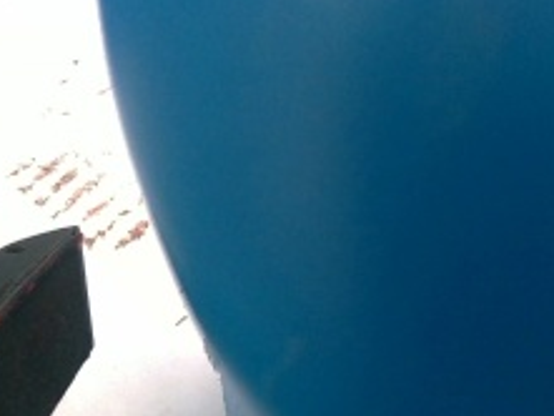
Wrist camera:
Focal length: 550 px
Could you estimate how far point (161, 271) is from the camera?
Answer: Somewhere near 20.4 cm.
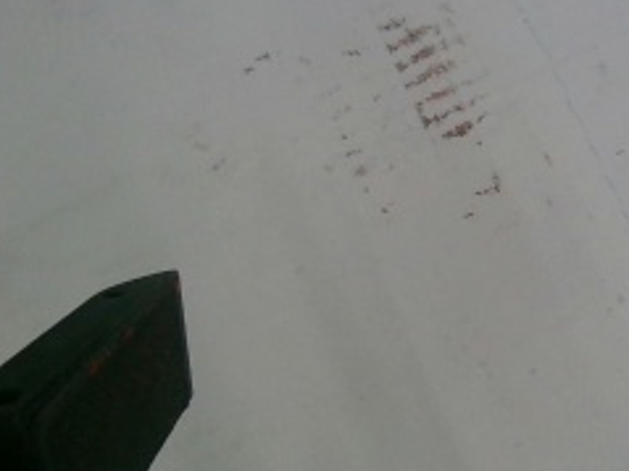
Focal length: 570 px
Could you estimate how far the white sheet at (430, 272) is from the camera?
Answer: Somewhere near 27.1 cm.
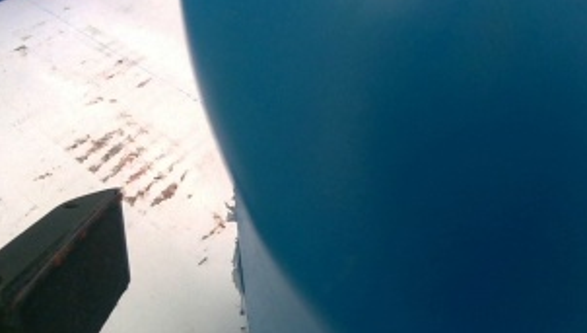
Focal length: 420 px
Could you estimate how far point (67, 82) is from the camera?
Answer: Somewhere near 27.2 cm.
